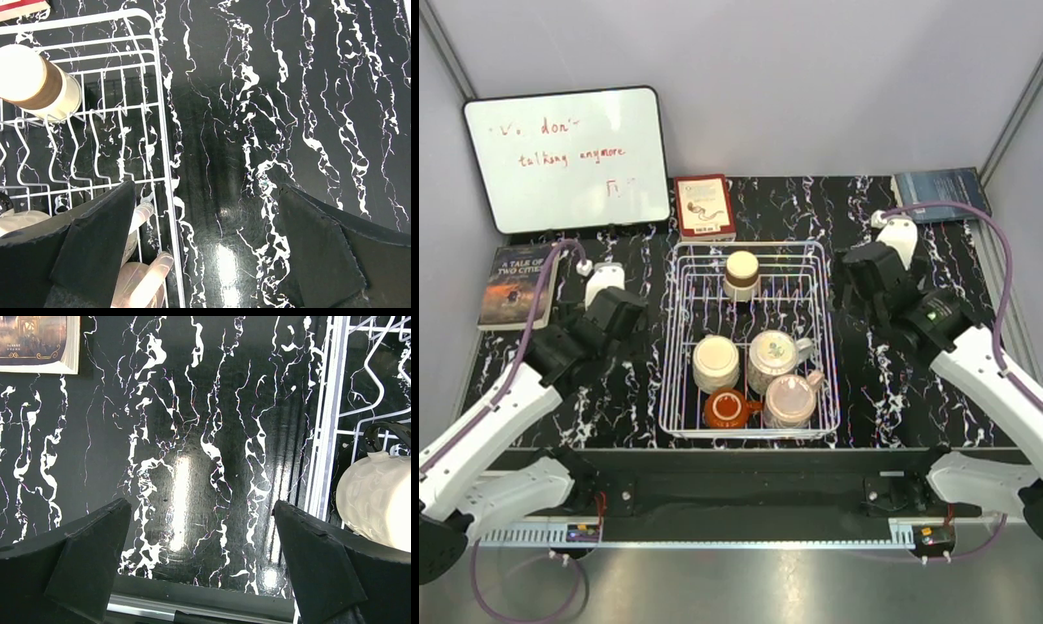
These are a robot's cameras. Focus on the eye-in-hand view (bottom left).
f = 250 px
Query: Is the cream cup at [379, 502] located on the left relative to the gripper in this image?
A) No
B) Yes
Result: A) No
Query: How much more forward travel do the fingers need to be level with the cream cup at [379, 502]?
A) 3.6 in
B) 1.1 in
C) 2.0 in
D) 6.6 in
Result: B) 1.1 in
